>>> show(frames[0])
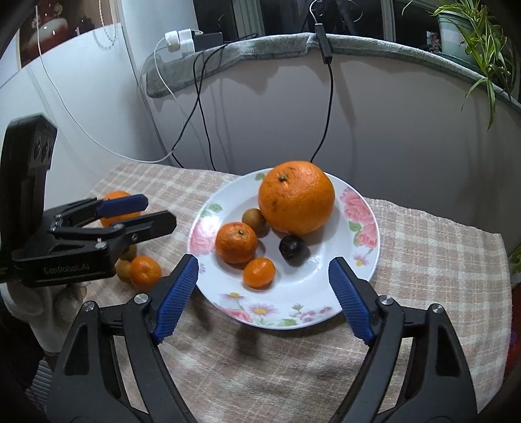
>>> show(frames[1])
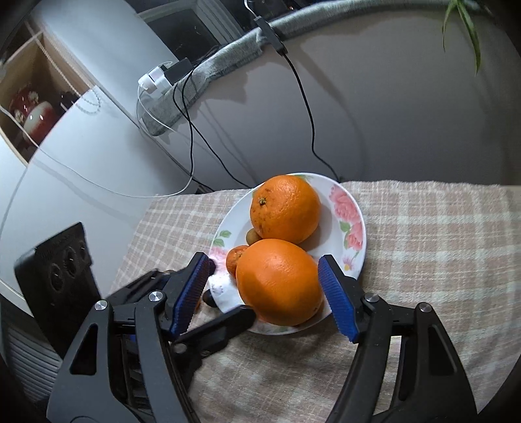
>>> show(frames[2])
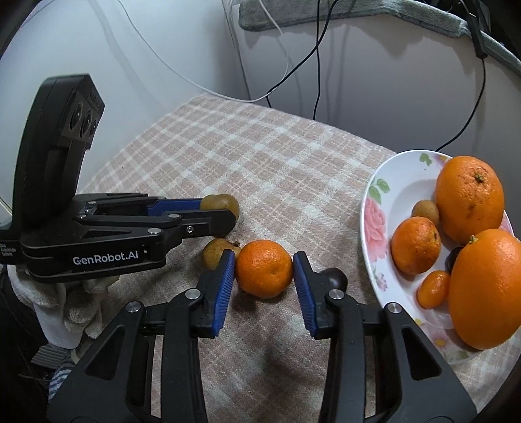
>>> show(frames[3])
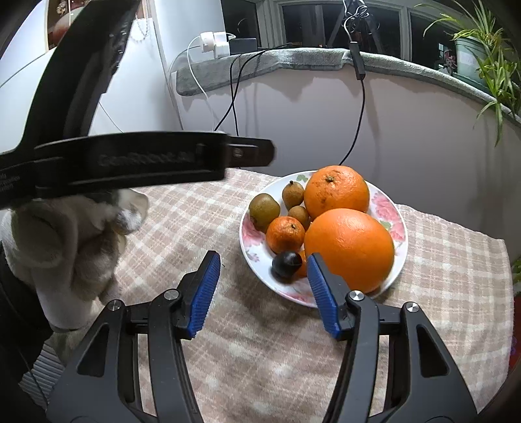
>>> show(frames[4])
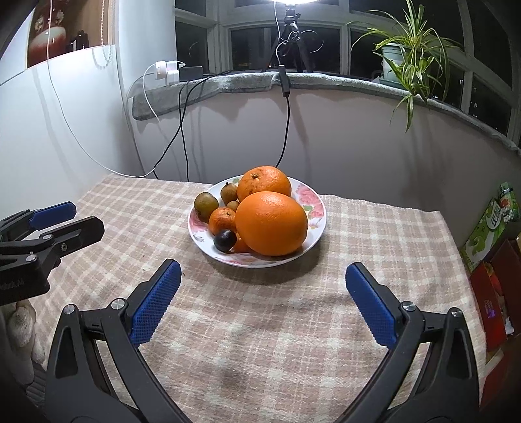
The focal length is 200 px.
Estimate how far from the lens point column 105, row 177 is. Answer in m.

0.426

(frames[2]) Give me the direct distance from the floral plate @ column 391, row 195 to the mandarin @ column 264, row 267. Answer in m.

0.109

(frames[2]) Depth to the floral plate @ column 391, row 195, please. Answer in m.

0.131

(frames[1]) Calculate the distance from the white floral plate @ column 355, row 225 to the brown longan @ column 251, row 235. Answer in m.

0.111

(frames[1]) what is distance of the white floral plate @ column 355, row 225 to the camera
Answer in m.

0.164

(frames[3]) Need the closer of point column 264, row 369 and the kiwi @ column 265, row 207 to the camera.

point column 264, row 369

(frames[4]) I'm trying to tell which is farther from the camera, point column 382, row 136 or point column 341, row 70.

point column 341, row 70

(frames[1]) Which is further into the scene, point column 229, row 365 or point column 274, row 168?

point column 274, row 168

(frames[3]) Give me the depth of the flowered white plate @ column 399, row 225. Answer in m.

0.176

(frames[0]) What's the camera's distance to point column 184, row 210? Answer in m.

0.259

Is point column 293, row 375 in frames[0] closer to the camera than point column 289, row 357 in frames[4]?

Yes.

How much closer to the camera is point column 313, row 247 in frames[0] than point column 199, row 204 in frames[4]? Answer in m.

0.058

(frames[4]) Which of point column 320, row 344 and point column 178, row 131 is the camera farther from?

point column 178, row 131

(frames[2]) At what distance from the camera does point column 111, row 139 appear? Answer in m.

0.285

